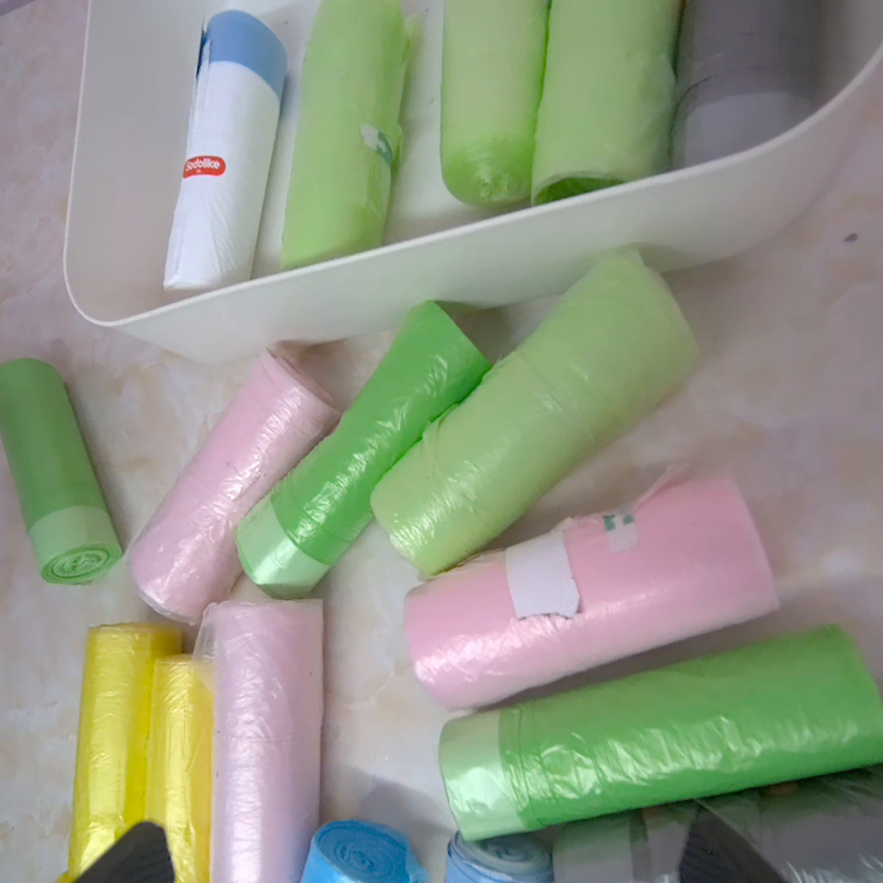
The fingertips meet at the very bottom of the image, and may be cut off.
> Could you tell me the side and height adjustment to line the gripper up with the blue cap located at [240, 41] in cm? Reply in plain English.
9.7 centimeters left and 16.4 centimeters up to line up with the blue cap located at [240, 41].
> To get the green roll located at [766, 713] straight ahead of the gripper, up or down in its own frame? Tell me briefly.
It's down.
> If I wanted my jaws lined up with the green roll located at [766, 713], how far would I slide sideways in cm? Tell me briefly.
Maybe 11.1 centimeters right.
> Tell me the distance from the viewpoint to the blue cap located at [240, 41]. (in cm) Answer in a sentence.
The camera is 31.5 centimeters from the blue cap located at [240, 41].
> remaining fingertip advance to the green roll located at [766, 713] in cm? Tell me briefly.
Estimated 7.9 centimeters.
